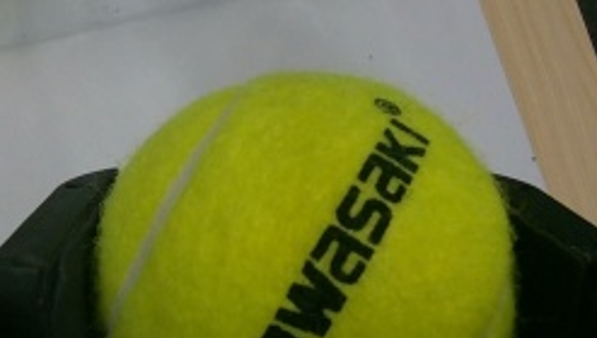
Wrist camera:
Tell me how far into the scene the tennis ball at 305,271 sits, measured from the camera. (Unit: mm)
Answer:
Roughly 64 millimetres from the viewpoint.
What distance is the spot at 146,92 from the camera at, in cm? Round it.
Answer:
Close to 26 centimetres.
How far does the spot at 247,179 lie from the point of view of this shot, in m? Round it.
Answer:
Depth: 0.07 metres.
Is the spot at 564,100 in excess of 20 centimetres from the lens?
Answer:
yes
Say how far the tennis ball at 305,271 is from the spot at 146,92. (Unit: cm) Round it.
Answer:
Estimated: 22 centimetres.
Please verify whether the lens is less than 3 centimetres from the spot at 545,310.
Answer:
no
